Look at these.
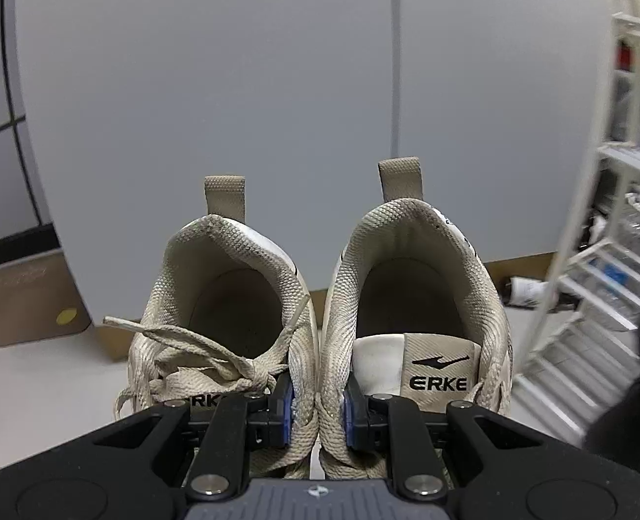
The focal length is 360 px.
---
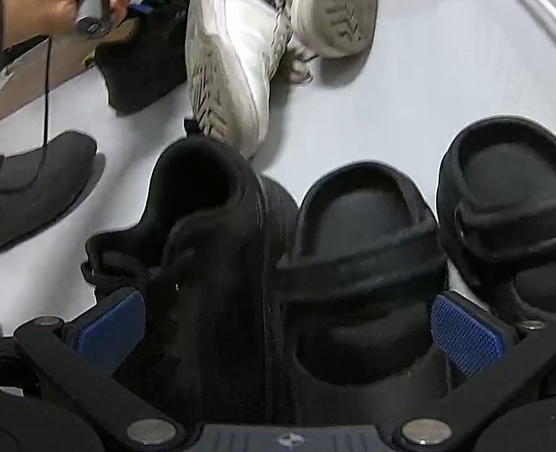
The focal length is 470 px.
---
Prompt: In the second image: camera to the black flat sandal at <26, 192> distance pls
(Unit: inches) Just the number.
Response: 21

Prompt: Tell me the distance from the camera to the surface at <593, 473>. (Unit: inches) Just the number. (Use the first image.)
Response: 2

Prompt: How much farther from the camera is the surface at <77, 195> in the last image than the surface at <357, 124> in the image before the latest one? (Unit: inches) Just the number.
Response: 4

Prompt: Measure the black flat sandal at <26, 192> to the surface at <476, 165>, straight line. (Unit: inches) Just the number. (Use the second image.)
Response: 20

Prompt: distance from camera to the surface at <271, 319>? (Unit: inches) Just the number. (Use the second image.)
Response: 11

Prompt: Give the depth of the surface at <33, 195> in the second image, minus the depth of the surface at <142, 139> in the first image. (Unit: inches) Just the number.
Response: 5

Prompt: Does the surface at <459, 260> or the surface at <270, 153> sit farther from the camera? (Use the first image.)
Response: surface at <270, 153>

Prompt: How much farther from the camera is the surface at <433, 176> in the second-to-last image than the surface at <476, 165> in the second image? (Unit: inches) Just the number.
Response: 10

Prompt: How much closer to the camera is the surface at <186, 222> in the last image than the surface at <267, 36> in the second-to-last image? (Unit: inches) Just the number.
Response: 5

